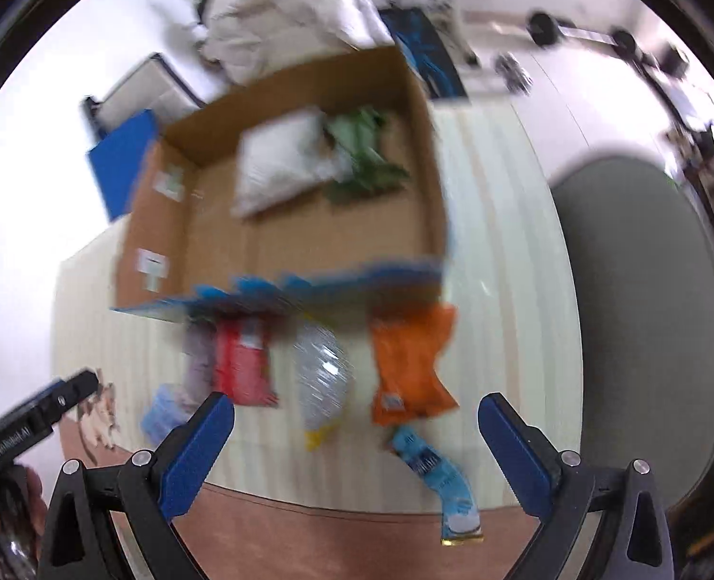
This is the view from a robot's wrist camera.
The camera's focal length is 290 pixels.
Estimate, in the real 3D scene, the distance from the point at <282, 152> to the point at <354, 315>. Measure in centimetres. about 18.0 cm
Roughly how far is the point at <337, 390> from the point at <115, 349> in the actual scene, in centimetres? about 40.3 cm
Estimate the extra distance from the camera to the point at <324, 224> compared with the point at <364, 427>. Measure in centimetres. about 4.1 cm
Which has more distance from the camera: the point at <456, 447> or the point at <115, 349>? the point at <115, 349>
